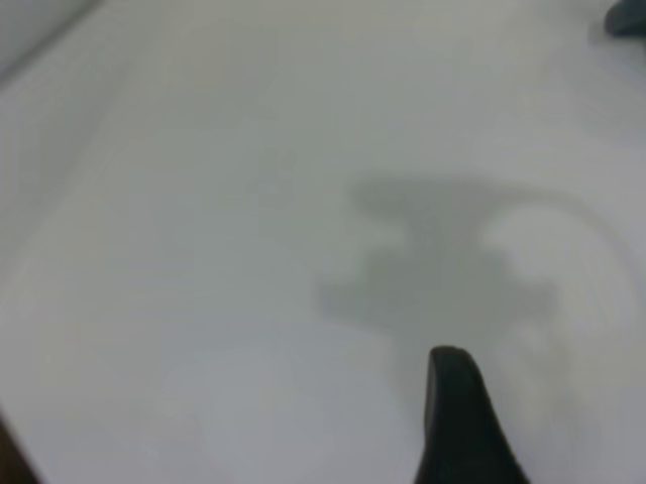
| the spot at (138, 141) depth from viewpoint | 519mm |
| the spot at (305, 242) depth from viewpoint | 493mm |
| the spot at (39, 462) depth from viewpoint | 559mm |
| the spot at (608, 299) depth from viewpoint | 446mm |
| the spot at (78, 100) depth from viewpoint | 532mm |
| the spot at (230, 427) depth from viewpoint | 517mm |
